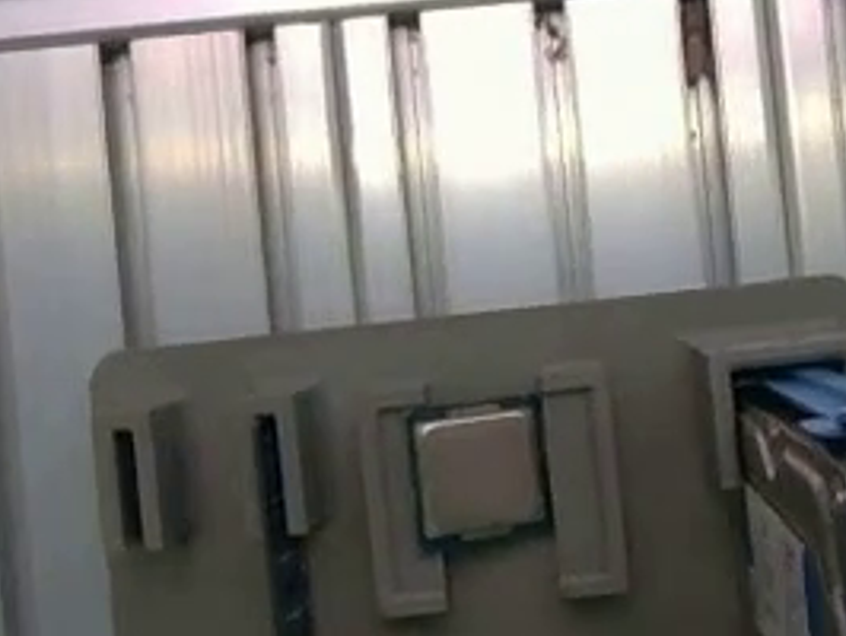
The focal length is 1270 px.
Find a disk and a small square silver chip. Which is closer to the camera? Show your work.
Disk: pixel (809, 589), depth ≈ 22.7 cm
Small square silver chip: pixel (478, 472), depth ≈ 32.6 cm
Comparison: 22.7 < 32.6
Closer to the camera: disk
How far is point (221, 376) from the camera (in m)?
0.336
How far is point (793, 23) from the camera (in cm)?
34.8
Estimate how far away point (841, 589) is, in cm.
20.1
